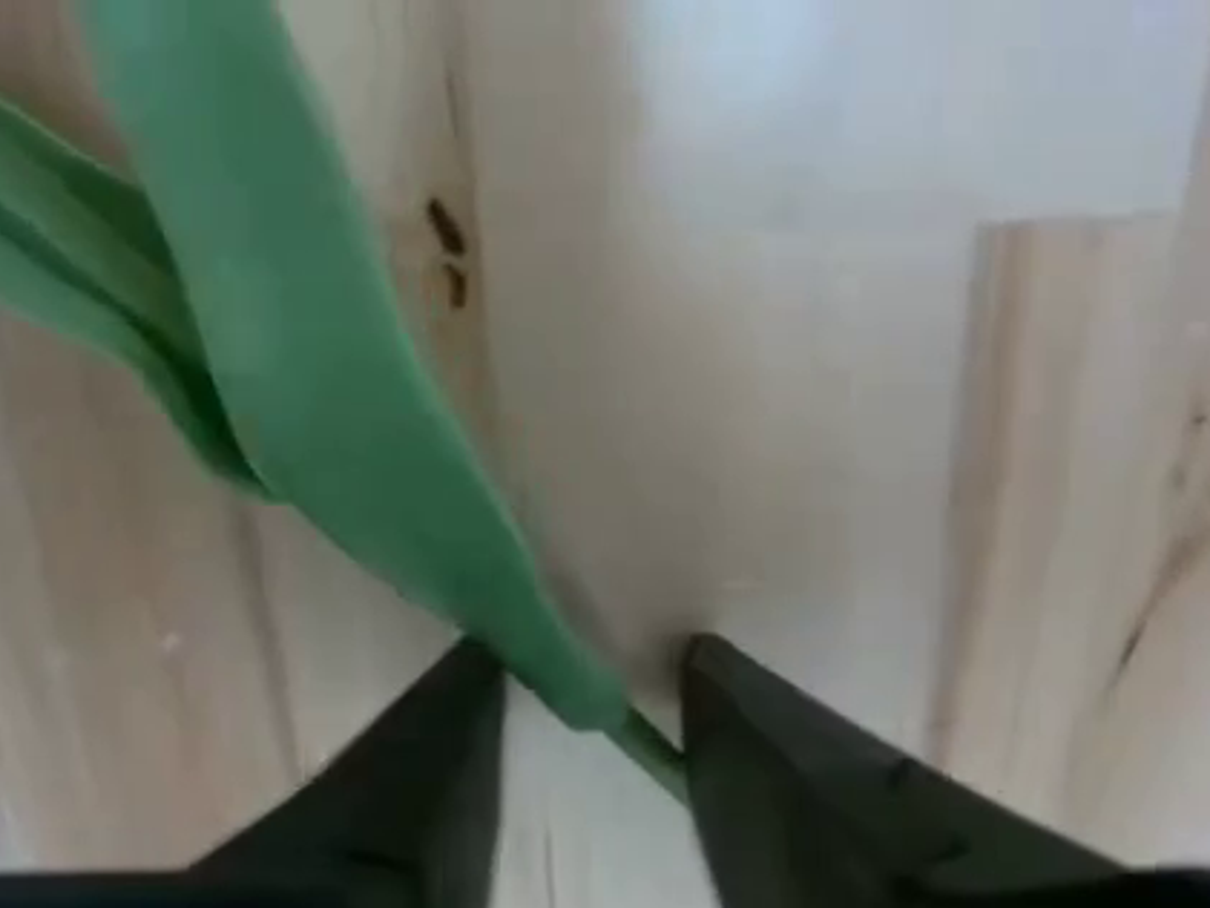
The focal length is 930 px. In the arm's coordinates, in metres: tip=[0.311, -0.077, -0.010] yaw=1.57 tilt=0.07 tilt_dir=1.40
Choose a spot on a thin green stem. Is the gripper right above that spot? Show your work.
Thin green stem: at (639, 739)
Where the gripper would land: (591, 679)
Error right in the picture ≈ 0.005 m
Error up in the picture ≈ -0.005 m
Picture right, in the arm's axes = (cos(yaw), sin(yaw)) = (cos(1.57), sin(1.57)) = (0.001, 1.000)
Picture up, in the arm's axes = (-sin(yaw), cos(yaw)) = (-1.000, 0.001)
Move = error right × picture right + error up × picture up = 0.005 × (0.001, 1.000) + (-0.005) × (-1.000, 0.001) = (0.005, 0.005) m
New position = tip + move = (0.311, -0.077) + (0.005, 0.005) = (0.316, -0.072) m
Length of the move = √(0.005² + 0.005²) = 0.007 m
Lined up (within 0.02 m)? 0.007 < 0.02, so yes
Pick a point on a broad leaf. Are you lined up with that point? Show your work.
Broad leaf: at (288, 343)
Where the gripper would land: (591, 679)
Error right in the picture ≈ -0.030 m
Error up in the picture ≈ 0.041 m
Picture right, in the arm's axes = (cos(yaw), sin(yaw)) = (cos(1.57), sin(1.57)) = (0.001, 1.000)
Picture up, in the arm's axes = (-sin(yaw), cos(yaw)) = (-1.000, 0.001)
Move = error right × picture right + error up × picture up = -0.030 × (0.001, 1.000) + 0.041 × (-1.000, 0.001) = (-0.041, -0.030) m
New position = tip + move = (0.311, -0.077) + (-0.041, -0.030) = (0.270, -0.107) m
Length of the move = √((-0.041)² + (-0.030)²) = 0.051 m
Lined up (within 0.02 m)? 0.051 ≥ 0.02, so no
